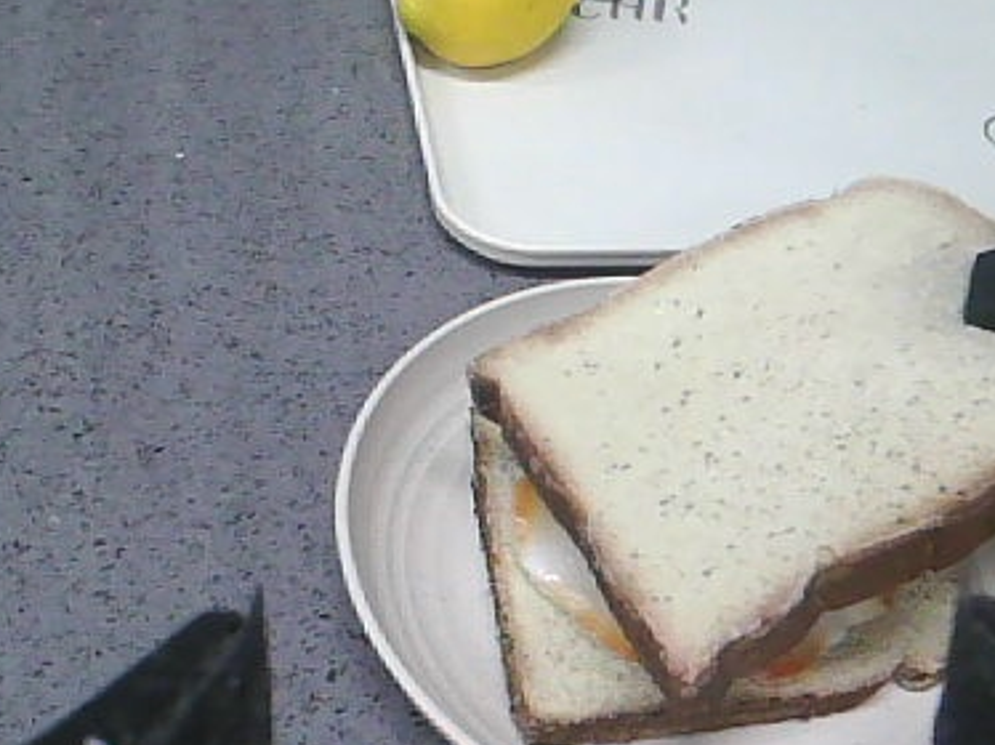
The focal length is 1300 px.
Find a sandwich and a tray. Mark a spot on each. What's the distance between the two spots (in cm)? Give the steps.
Sandwich: pixel (770, 443), depth ≈ 30.0 cm
Tray: pixel (764, 67), depth ≈ 58.9 cm
Gap across the image ≈ 16.0 cm
Depth gap = 58.9 − 30.0 = 28.9 cm
Straight-line distance = √(gap across the image² + depth gap²) = √(16.0² + 28.9²) = 33.0 cm
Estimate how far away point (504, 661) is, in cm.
32.6
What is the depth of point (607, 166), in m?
0.508
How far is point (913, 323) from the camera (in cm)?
31.8
